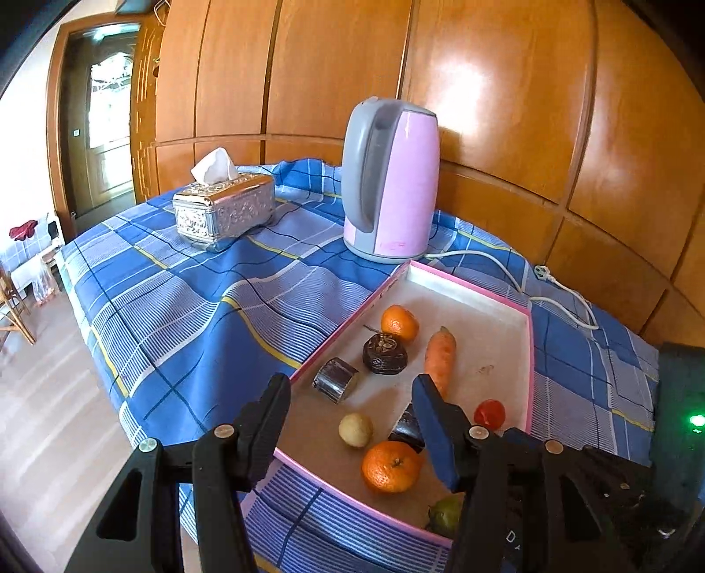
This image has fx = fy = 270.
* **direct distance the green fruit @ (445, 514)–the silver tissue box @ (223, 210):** 45 centimeters.
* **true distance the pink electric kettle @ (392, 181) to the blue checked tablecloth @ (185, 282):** 31 centimeters.
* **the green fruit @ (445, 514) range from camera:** 12 centimeters.
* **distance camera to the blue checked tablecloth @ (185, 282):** 32 centimeters.
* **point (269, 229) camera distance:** 47 centimeters.
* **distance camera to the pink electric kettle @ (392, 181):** 33 centimeters.
